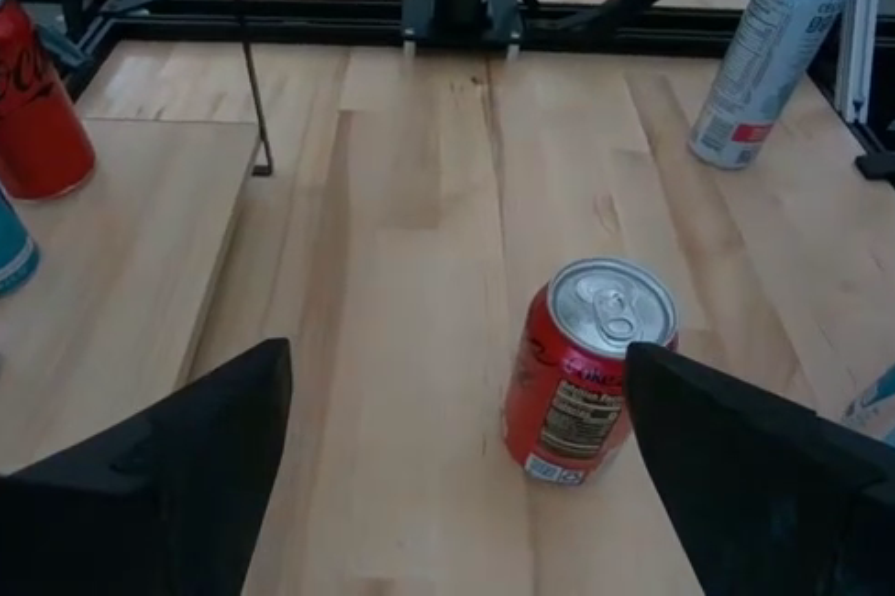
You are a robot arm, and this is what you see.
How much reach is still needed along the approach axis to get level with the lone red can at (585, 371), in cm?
The lone red can at (585, 371) is 11 centimeters ahead.
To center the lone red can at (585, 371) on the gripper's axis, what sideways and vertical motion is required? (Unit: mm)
Aligning the claw with the lone red can at (585, 371) in the gripper frame takes 56 millimeters to the right and 64 millimeters down.
